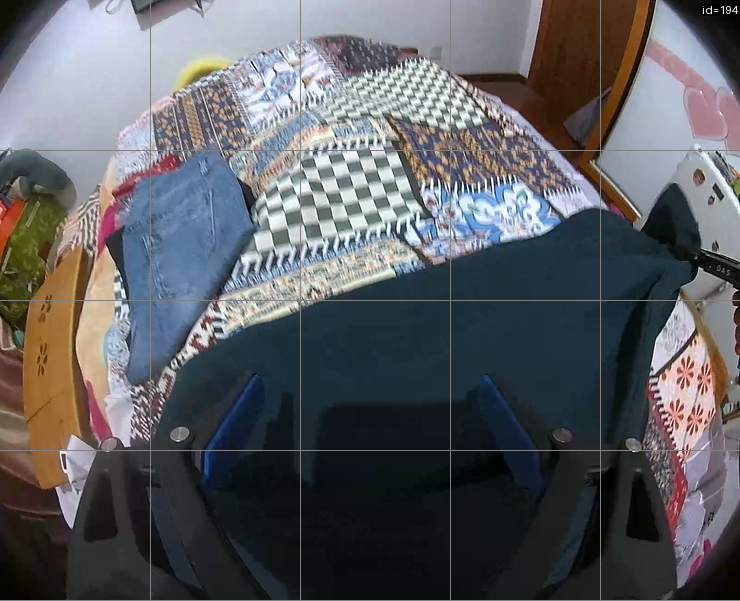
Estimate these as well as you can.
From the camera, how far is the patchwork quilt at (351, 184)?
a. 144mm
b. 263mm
b. 263mm
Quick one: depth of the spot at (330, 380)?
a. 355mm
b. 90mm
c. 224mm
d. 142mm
d. 142mm
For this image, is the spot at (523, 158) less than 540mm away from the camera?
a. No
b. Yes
b. Yes
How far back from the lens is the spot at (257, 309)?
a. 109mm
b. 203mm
b. 203mm
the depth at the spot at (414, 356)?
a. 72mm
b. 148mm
b. 148mm
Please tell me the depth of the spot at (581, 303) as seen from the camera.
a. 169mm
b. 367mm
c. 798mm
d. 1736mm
a. 169mm
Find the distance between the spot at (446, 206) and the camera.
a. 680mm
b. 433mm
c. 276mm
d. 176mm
c. 276mm
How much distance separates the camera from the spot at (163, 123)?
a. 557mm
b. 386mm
b. 386mm
